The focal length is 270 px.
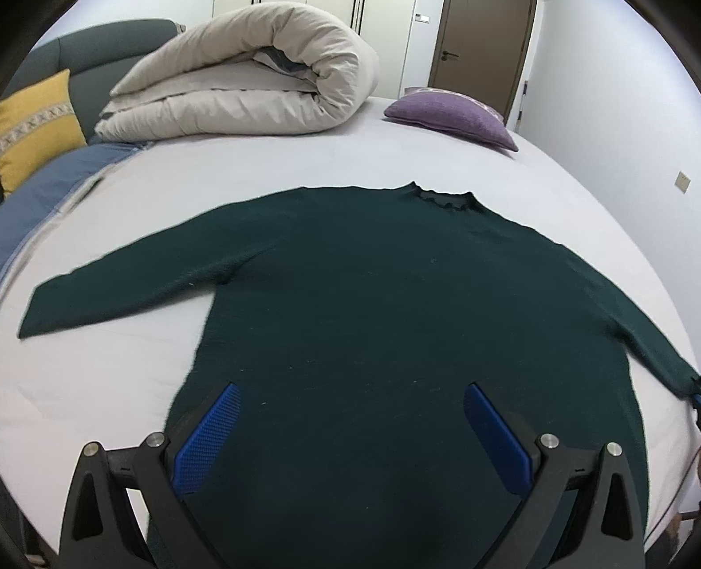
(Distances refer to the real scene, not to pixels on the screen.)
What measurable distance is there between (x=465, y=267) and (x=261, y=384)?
8.14 inches

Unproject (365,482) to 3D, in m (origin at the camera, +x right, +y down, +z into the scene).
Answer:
(0.008, 0.109, 0.119)

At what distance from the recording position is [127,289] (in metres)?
0.192

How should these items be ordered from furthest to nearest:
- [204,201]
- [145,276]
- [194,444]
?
[204,201] > [145,276] > [194,444]

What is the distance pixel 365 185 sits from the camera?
360 millimetres

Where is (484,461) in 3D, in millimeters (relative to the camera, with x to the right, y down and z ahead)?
(86, 112, 128)

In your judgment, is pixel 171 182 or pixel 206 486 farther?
pixel 171 182

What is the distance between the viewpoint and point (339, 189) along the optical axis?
31.9 centimetres

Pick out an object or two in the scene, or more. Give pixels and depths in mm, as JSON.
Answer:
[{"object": "sweater", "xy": [373, 306], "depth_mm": 205}, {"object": "white bed", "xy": [128, 373], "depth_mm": 147}]

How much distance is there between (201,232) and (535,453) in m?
0.304

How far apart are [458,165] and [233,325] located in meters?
0.501

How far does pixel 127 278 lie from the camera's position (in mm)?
200

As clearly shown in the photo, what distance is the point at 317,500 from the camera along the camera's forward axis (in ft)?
0.363

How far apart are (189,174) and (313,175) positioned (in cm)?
22.1

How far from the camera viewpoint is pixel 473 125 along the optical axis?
59.3cm

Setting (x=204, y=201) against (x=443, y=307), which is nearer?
(x=443, y=307)

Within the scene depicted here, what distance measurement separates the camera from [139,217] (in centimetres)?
28.5

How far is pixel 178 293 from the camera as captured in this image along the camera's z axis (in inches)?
7.99
